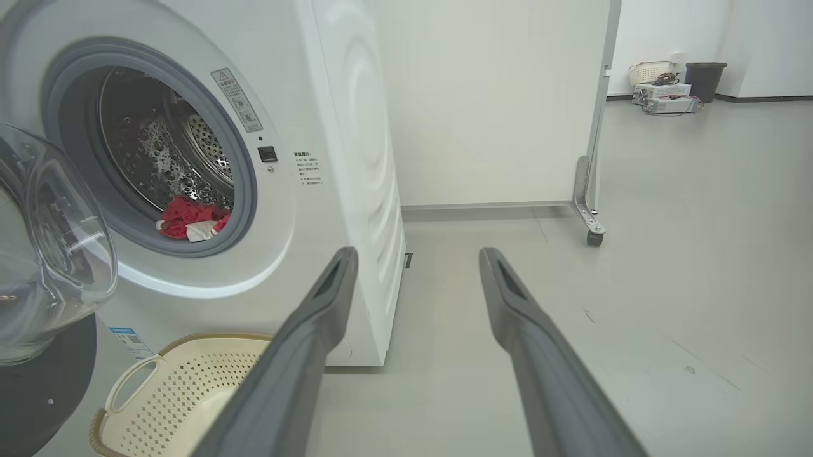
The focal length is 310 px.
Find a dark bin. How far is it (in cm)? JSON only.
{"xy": [704, 79], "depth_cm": 200.1}
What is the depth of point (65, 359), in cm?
33.8
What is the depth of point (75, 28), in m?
0.334
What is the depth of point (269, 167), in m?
0.425
